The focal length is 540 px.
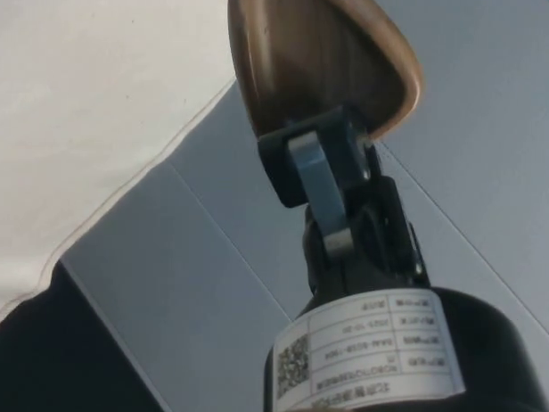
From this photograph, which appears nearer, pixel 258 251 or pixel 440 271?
pixel 440 271

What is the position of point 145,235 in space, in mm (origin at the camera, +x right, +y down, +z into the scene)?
(-320, 74, 1347)

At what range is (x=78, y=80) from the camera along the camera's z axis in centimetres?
38.6

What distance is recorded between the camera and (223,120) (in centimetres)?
124.0

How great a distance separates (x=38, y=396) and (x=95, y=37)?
1073 millimetres

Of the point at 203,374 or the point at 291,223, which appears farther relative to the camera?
the point at 203,374

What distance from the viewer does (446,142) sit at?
1095 mm

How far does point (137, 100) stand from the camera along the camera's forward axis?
45.9cm

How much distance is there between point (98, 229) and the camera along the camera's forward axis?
1399 mm

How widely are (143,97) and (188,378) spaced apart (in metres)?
1.027

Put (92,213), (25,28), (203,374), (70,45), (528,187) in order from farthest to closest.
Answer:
(203,374), (528,187), (92,213), (70,45), (25,28)

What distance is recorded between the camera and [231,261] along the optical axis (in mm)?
1272

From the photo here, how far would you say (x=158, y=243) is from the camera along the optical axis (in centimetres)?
133.7

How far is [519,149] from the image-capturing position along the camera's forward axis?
1.051 metres

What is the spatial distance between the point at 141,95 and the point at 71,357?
1.041m

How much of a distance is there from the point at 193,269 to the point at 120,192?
2.442 ft

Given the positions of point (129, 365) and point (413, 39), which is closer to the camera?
point (413, 39)

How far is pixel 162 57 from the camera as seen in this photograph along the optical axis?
1.412ft

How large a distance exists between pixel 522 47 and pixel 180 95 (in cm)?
79.2

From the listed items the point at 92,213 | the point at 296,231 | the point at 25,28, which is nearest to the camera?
the point at 25,28

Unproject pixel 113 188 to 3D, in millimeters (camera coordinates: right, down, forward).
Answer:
(-168, -18, 569)

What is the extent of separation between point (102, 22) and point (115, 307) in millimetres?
1153

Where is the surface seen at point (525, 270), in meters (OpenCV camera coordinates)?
(0.491, 0.127, 1.067)
